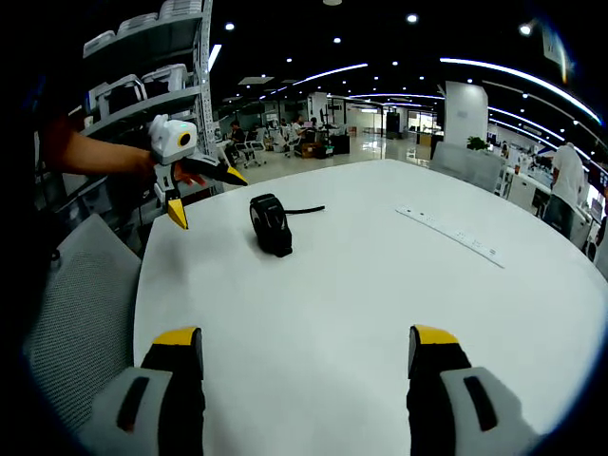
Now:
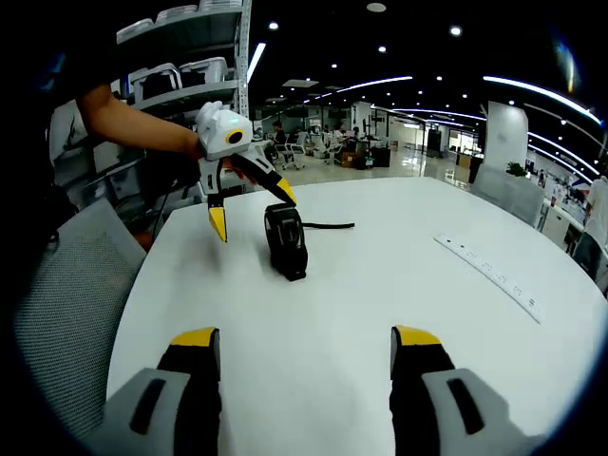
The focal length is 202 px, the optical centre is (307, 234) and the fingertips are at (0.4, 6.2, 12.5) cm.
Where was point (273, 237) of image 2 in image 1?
[260, 223]
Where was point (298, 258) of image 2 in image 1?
[283, 238]
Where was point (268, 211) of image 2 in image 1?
[253, 202]
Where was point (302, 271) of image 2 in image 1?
[289, 247]
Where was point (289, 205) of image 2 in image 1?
[270, 195]
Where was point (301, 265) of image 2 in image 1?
[287, 242]
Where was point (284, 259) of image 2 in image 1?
[271, 240]
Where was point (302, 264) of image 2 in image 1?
[288, 242]
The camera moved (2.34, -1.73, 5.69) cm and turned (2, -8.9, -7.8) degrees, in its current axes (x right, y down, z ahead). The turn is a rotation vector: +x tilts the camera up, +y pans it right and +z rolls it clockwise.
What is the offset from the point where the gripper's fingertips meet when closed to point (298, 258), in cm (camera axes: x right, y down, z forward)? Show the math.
In image 1: (283, 238)
Lens distortion: small
Corrected for the turn = (283, 238) rotated by (-2, 8.9, 7.8) degrees = (314, 244)
Parallax in x = 314 - 298 = 16 px
Pixels from centre = 314 - 307 = 7 px
Depth = (focal length × move right - pixels from centre × move ahead) / parallax = (202 × 2.34 - 7 × 5.69) / 16 = (472.68 - 39.83) / 16 = 432.85 / 16 = 27.1 cm
Right of the camera = (x - centre x) × depth / focal length = (298 - 307) × 27.1 / 202 = -1.2 cm
Down from the camera = (y - centre y) × depth / focal length = (258 - 234) × 27.1 / 202 = 3.2 cm
Offset = (right, down, depth) - fingertips = (-1.2, 3.2, 27.1) - (0.4, 6.2, 12.5) = (-1.6, -3.0, 14.6) cm
Is that point where the fingertips would close? no
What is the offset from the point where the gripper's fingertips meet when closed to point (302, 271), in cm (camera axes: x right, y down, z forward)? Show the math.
In image 1: (289, 247)
Lens distortion: small
Corrected for the turn = (289, 247) rotated by (-2, 8.9, 7.8) degrees = (318, 254)
Parallax in y = 254 - 271 = -17 px
Pixels from centre = 254 - 234 = 20 px
Depth = (focal length × move down - pixels from centre × move ahead) / parallax = (202 × (-1.73) - 20 × 5.69) / (-17) = (-349.46 - 113.8) / (-17) = -463.26 / (-17) = 27.3 cm
Right of the camera = (x - centre x) × depth / focal length = (302 - 307) × 27.3 / 202 = -0.7 cm
Down from the camera = (y - centre y) × depth / focal length = (271 - 234) × 27.3 / 202 = 5.0 cm
Offset = (right, down, depth) - fingertips = (-0.7, 5.0, 27.3) - (0.4, 6.2, 12.5) = (-1.1, -1.2, 14.8) cm
Is that point where the fingertips would close? no
